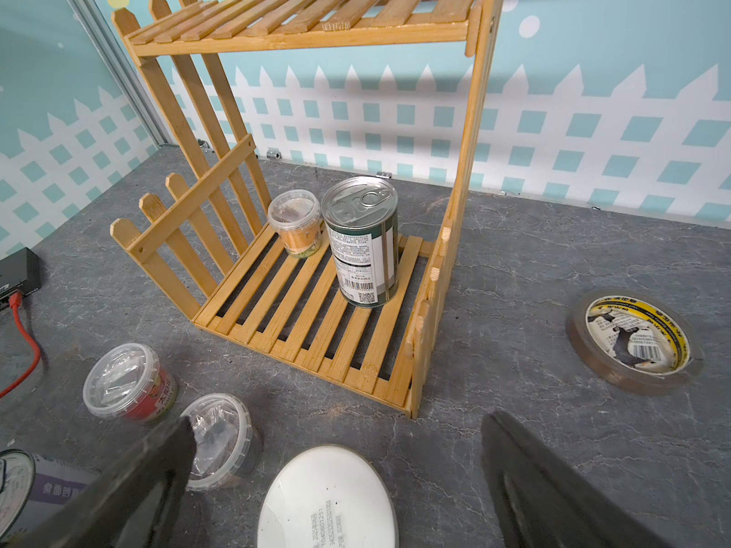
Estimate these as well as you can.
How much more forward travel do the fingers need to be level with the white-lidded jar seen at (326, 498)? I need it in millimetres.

Around 50 millimetres

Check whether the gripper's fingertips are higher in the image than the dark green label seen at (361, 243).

No

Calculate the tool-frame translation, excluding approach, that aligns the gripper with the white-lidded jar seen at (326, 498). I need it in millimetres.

7 millimetres to the left, then 121 millimetres down

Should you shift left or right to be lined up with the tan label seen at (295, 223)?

Left

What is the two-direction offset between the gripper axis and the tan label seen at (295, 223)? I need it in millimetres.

54 millimetres to the left, then 41 millimetres down

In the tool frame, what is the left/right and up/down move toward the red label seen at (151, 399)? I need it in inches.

7.7 inches to the left, then 6.8 inches down

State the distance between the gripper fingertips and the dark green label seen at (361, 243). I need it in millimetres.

Around 217 millimetres

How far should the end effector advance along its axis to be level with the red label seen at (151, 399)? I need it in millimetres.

Around 166 millimetres

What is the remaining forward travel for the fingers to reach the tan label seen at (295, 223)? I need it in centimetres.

Around 30.5 centimetres

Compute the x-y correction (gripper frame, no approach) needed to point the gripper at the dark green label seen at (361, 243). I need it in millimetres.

22 millimetres to the right, then 27 millimetres down

